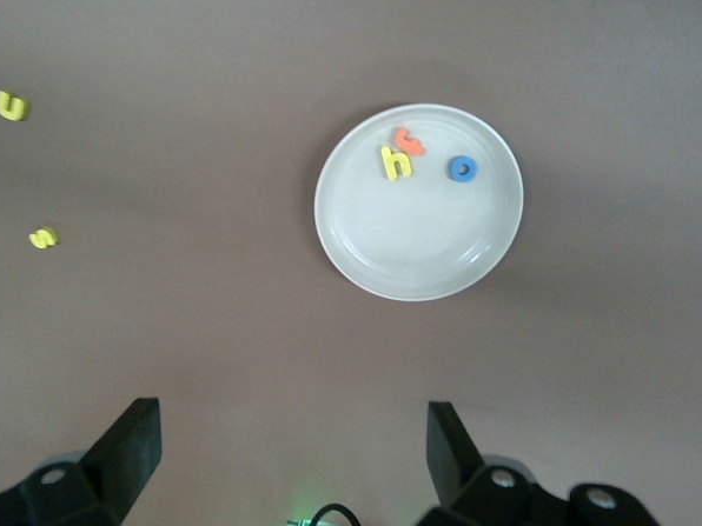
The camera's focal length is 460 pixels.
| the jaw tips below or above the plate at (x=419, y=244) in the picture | Below. |
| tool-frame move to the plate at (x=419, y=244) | 0.11 m right; 0.02 m up; 0.31 m forward. |
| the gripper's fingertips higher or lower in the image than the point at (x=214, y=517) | Higher. |
